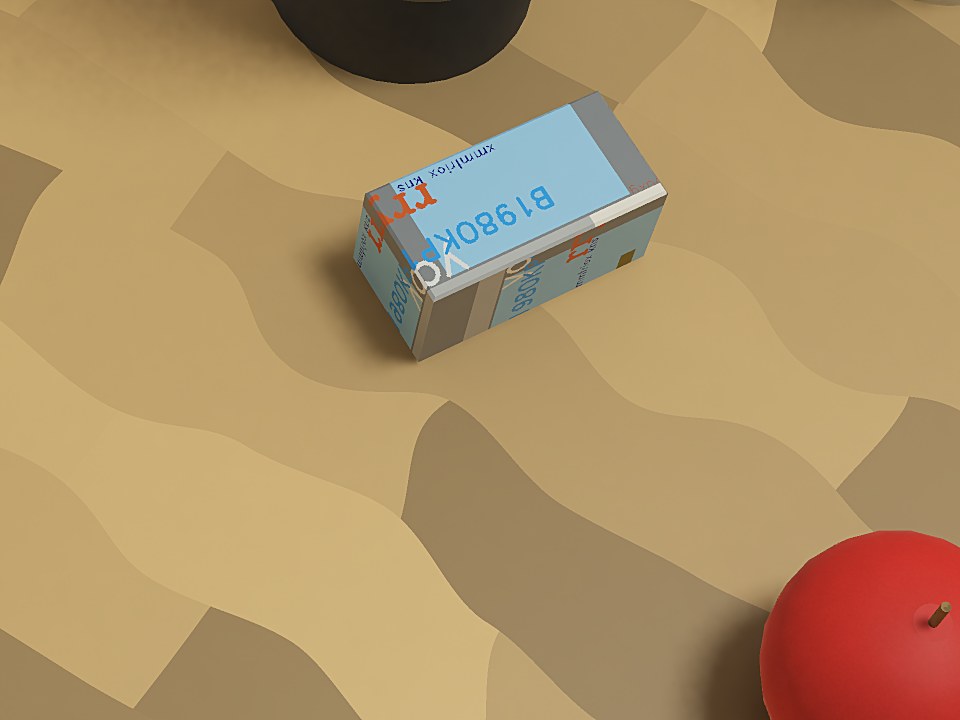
The box at <507, 224> has a depth from the camera of 0.659m.
Compared with pixel <933, 674>, pixel <334, 64> is farther from the lens by 0.121m.
Judging by eye, pixel <24, 265> is 0.675m from the camera.
